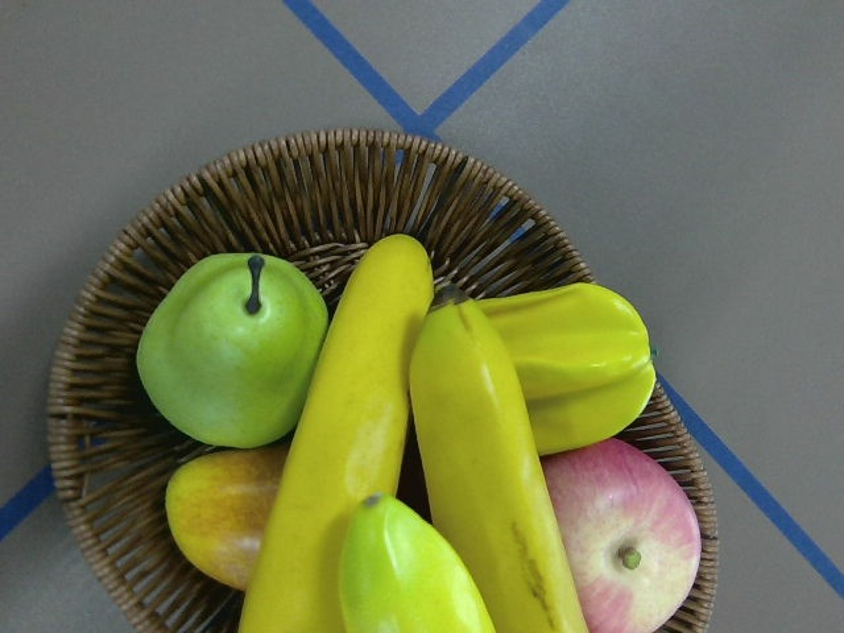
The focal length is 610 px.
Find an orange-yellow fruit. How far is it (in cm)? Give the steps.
Position in the image: (218, 508)
Endpoints: (198, 569), (234, 451)
Size in the image = √((234 − 198)² + (569 − 451)²) = 123 px
Actual size ≈ 4.2 cm
Distance = focal length × actual size / size in the image = 610 × 4.2 / 123 = 20.8 cm
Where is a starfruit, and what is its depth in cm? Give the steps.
Position in the image: (580, 356)
Endpoints: (549, 291), (612, 435)
Size in the image = √((612 − 549)² + (435 − 291)²) = 157 px
Actual size ≈ 5.9 cm
Distance = focal length × actual size / size in the image = 610 × 5.9 / 157 = 22.9 cm
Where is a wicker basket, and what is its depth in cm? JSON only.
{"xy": [329, 172], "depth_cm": 26.0}
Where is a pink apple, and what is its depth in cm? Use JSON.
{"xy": [628, 528], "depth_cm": 21.9}
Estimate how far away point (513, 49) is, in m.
0.304
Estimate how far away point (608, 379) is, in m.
0.216
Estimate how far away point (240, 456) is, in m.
0.221
